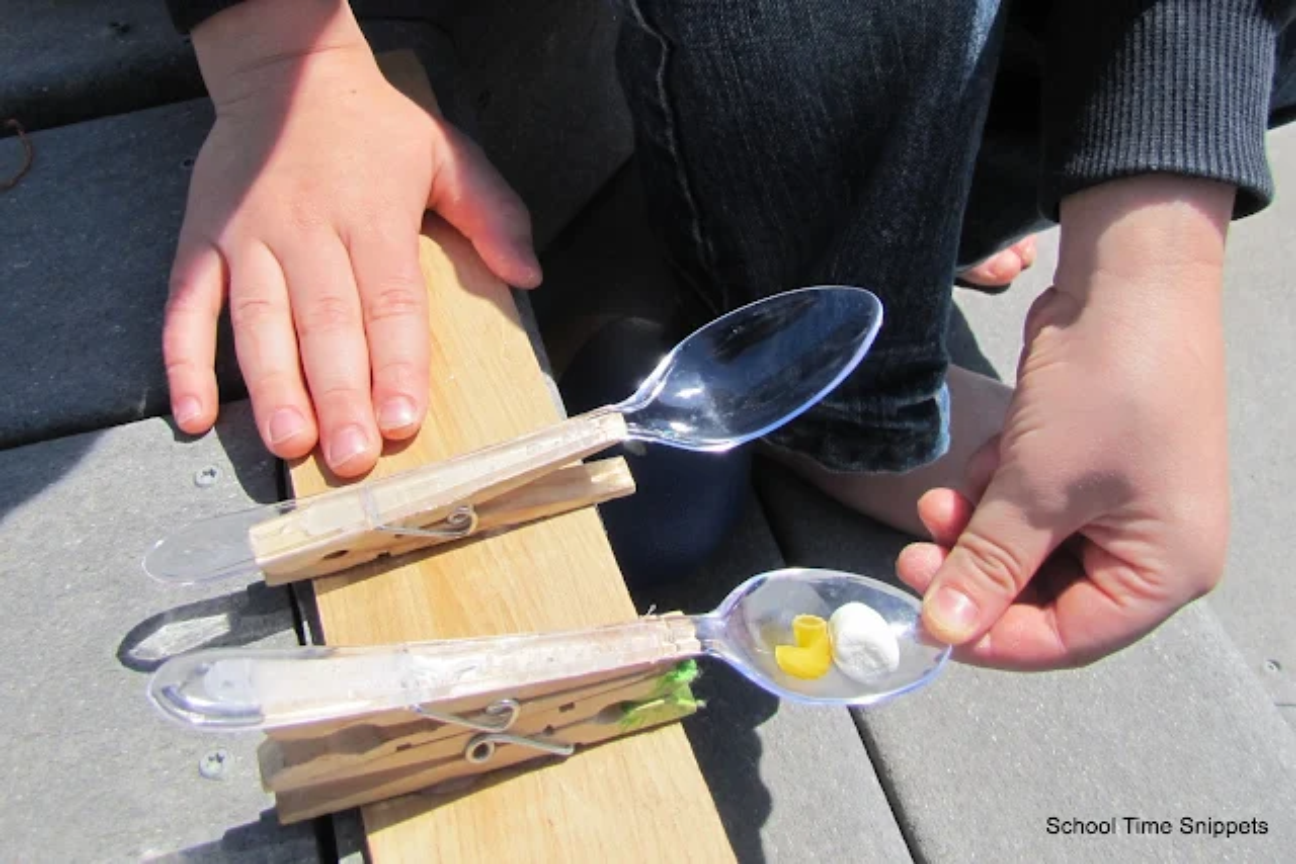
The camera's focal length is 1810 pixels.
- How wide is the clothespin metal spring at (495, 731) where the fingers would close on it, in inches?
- 0.5 inches
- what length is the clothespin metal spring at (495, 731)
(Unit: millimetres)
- 31 millimetres
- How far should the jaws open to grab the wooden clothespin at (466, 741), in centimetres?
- 1.1 centimetres
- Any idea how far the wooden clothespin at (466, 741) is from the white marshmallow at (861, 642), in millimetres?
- 80 millimetres
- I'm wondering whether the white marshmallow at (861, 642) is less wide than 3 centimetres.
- Yes
